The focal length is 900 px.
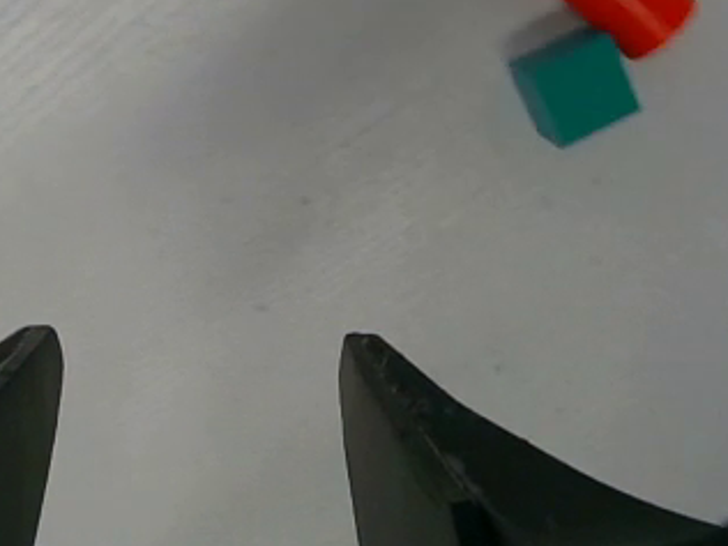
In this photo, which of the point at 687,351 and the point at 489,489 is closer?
the point at 489,489

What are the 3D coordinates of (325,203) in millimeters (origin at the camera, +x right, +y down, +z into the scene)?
(-13, -22, 289)

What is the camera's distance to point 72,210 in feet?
0.926

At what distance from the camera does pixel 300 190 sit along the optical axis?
287 mm

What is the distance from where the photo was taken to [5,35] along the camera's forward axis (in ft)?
0.857

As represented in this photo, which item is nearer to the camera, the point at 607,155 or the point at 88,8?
the point at 88,8

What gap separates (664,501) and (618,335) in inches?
2.70

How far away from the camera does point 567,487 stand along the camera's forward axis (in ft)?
0.285

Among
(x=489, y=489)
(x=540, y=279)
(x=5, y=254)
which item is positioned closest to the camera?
(x=489, y=489)

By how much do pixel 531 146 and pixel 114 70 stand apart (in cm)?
13.2

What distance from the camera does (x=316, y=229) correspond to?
292 mm

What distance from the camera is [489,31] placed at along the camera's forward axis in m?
0.276

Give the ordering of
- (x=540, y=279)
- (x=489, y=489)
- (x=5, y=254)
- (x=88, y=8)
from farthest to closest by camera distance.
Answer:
(x=540, y=279) → (x=5, y=254) → (x=88, y=8) → (x=489, y=489)

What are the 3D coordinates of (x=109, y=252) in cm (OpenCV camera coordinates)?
(-8.4, -0.7, 28.8)

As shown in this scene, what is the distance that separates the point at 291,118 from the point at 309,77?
0.014 metres

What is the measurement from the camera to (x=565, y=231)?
0.986 ft

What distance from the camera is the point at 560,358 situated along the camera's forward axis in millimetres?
316

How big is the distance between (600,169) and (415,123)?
6.0 cm

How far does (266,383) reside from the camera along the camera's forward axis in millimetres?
310

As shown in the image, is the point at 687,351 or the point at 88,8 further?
the point at 687,351

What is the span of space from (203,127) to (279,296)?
6.1cm

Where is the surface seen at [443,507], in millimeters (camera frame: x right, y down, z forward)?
(7, 21, 82)

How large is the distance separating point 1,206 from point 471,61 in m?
0.155
